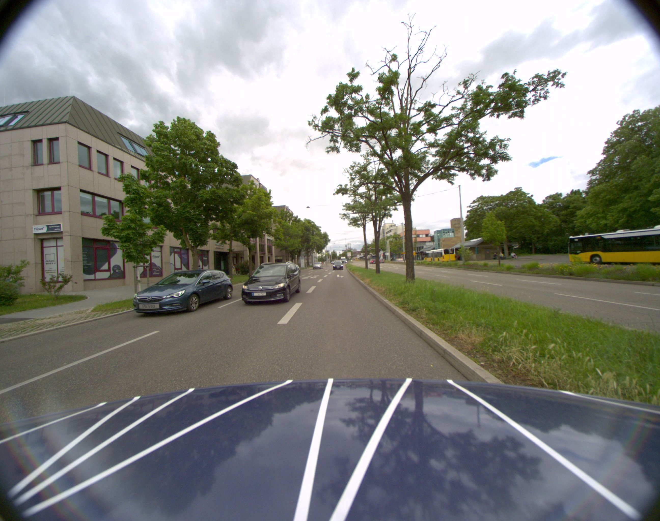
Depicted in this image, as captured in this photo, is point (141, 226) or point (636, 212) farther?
point (636, 212)

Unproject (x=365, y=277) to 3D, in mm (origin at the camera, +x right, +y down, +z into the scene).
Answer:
(2694, 1130, 18537)

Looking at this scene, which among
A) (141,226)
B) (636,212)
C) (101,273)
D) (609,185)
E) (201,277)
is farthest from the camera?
(609,185)

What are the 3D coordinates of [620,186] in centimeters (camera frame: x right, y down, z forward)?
(2917, -771, 2335)

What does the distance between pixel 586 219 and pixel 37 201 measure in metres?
48.2

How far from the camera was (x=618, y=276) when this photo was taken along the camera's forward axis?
12269 millimetres

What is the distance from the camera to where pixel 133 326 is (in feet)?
22.4

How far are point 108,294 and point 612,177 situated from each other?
45894 millimetres

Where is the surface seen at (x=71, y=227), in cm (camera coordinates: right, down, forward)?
(-1693, -233, 1509)

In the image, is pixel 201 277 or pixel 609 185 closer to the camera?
pixel 201 277

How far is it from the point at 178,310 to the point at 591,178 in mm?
39023

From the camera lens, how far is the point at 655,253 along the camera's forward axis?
17510 millimetres

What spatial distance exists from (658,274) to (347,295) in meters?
14.9

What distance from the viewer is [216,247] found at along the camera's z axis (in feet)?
102

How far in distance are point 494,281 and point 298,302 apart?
42.0 ft

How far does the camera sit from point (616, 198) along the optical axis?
2350cm

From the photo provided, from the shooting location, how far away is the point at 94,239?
54.4 feet

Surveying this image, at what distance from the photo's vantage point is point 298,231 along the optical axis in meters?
37.5

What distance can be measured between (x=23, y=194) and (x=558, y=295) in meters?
30.8

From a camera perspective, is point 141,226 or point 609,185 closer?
point 141,226

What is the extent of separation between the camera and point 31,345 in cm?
540

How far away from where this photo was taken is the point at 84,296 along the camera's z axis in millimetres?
13855

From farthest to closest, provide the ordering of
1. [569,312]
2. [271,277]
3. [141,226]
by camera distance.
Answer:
[141,226] > [271,277] > [569,312]
